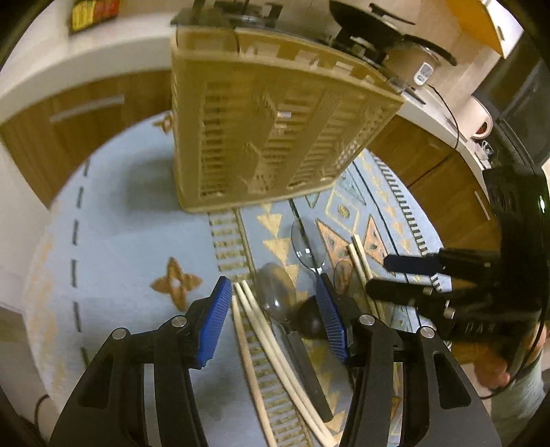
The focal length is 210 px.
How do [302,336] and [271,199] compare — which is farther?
[271,199]

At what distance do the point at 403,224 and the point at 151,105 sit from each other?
42.4 cm

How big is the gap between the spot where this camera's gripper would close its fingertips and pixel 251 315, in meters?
0.054

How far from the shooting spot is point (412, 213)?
30.6 centimetres

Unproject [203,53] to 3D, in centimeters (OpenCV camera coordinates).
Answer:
(-3.2, -7.8, 6.6)

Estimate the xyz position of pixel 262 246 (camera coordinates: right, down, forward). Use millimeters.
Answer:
(-11, 17, 197)

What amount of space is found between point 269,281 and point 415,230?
10.19 inches

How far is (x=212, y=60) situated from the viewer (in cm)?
7.0

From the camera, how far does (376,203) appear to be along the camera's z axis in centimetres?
28.0

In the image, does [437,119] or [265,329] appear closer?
[265,329]

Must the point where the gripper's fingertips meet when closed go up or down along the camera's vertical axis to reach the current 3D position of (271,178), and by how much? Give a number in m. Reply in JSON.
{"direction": "up", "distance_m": 0.079}

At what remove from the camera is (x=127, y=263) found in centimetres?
14.9

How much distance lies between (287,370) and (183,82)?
0.692 feet

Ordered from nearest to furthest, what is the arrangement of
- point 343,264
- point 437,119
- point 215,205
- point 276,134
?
1. point 276,134
2. point 215,205
3. point 343,264
4. point 437,119

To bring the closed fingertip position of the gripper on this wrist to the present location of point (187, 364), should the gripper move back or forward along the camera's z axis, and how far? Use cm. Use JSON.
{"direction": "back", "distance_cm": 7.0}

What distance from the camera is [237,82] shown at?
0.284 feet

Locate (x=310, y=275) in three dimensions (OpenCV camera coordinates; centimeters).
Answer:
(3.4, 4.6, 19.9)

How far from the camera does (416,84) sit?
0.636 m

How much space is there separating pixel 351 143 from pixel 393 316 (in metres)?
0.197

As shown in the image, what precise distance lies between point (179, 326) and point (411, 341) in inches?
3.69

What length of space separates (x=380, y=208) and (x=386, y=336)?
24.9cm

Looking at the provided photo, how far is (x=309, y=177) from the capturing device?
209 mm

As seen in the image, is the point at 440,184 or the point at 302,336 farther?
the point at 440,184

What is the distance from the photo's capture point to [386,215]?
0.276 metres

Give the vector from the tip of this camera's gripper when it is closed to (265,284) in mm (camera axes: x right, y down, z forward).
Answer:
(-8, 15, 51)

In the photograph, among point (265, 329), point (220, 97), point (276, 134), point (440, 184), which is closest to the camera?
point (220, 97)

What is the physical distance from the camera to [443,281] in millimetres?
266
